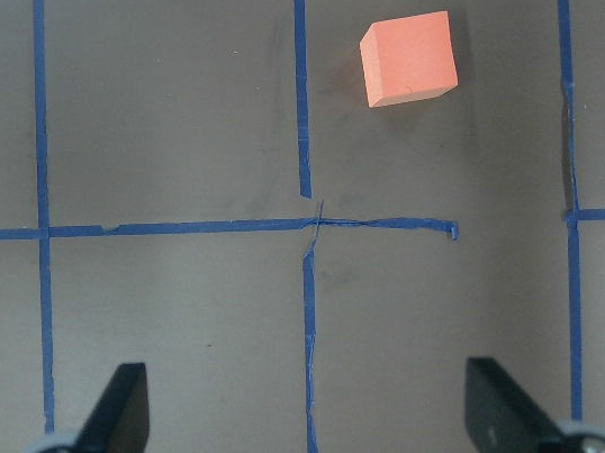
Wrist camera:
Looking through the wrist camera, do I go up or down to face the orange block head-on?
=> Up
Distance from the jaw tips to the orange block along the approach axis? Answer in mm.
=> 263 millimeters
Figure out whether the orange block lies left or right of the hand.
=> Right
